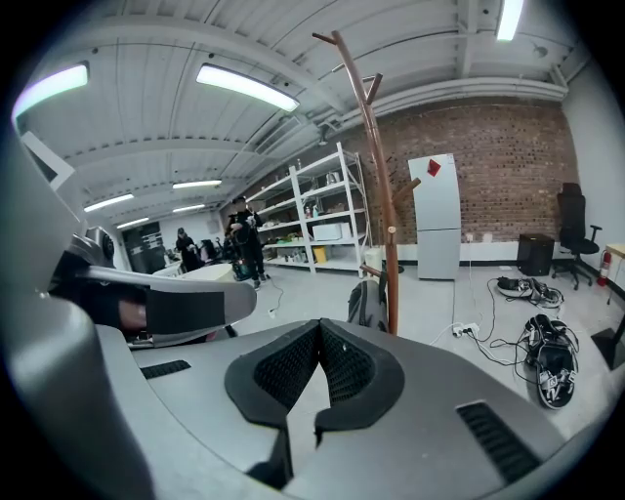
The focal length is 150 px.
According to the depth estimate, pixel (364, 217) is 2.42 metres from the camera.
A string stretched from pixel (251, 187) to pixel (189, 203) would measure 2.75 metres.
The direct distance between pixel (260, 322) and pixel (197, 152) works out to 3.32 metres.
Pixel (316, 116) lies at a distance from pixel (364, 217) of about 1.86 metres.
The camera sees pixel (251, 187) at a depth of 4.11 metres.
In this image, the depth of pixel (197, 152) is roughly 2.10 metres.
